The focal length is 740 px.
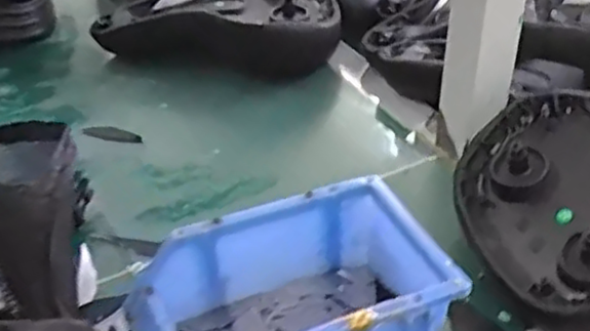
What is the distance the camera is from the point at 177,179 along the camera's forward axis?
0.643 meters

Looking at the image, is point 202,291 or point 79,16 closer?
point 202,291

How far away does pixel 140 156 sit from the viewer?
0.668 metres

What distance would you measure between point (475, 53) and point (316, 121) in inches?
9.38

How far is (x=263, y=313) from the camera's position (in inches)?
19.13

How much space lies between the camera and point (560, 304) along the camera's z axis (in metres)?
0.440

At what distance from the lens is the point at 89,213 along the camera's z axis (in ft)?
1.947

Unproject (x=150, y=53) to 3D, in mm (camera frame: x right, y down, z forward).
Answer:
(-151, -116, 795)

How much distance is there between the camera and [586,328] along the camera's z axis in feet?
1.433

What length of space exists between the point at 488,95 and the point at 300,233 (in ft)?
0.679

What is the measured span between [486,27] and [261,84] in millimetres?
265

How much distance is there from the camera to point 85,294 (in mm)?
530

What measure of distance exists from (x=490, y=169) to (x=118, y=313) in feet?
0.921

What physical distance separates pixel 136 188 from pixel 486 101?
29.9cm

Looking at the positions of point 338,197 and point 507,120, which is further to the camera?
point 507,120

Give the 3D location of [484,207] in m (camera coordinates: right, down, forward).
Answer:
(0.136, 0.030, 0.522)

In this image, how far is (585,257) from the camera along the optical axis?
449 mm

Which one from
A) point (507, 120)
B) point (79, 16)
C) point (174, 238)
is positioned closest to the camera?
point (174, 238)

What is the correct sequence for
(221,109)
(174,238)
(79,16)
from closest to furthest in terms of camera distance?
(174,238)
(221,109)
(79,16)

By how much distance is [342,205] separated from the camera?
0.493 m

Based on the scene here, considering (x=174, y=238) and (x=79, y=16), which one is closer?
(x=174, y=238)

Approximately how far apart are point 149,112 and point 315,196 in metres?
0.298

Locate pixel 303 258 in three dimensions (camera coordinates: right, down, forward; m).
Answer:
(0.006, 0.065, 0.505)
